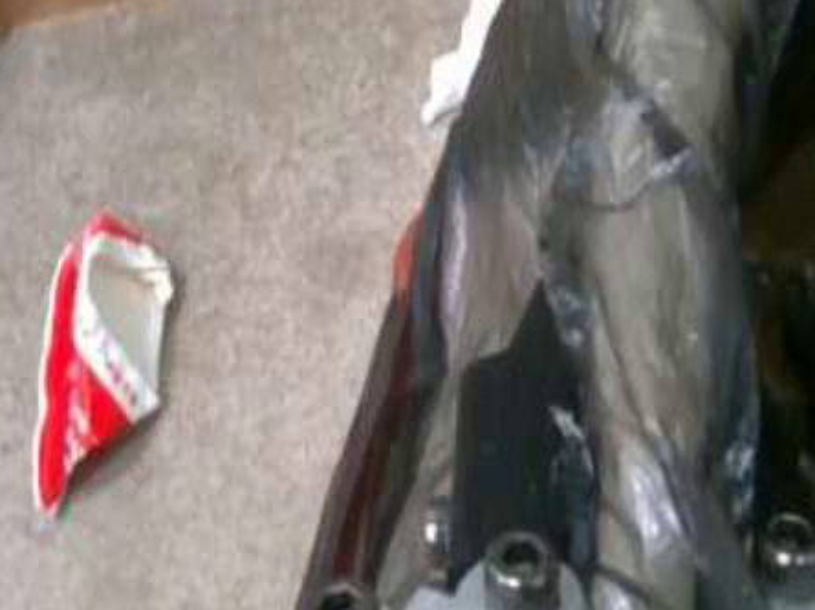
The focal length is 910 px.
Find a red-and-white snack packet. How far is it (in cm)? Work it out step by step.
Position in the image: (114, 281)
Opposite edges: (43, 360), (156, 375)
Apparent size = √((156 − 43)² + (375 − 360)²) = 114 px
Physical size ≈ 7.8 cm
Depth = focal length × physical size / apparent size = 910 × 7.8 / 114 = 62.3 cm
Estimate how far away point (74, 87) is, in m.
0.818
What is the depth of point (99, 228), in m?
0.643
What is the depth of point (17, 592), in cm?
59.7
